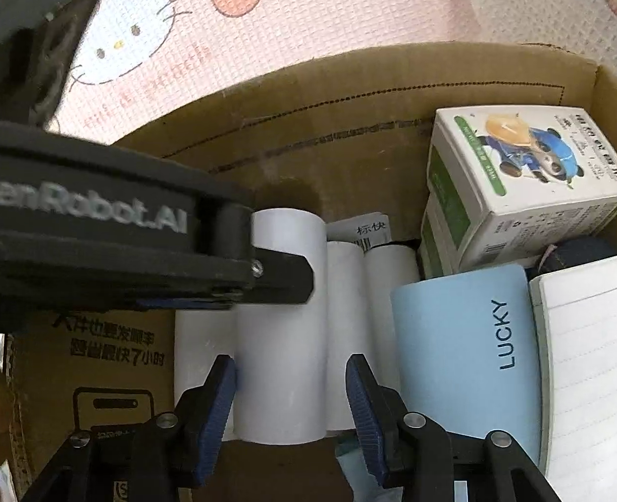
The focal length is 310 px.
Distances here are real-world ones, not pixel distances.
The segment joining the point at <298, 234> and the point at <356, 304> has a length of 5.2 cm.
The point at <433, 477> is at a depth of 5.1 cm.
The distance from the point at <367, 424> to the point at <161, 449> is 6.1 cm.
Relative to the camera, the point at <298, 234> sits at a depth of 12.5 cm.
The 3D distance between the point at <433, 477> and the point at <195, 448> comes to 6.0 cm.
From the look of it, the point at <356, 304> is 15.2 cm from the camera.
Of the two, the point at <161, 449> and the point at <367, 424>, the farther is the point at <367, 424>.
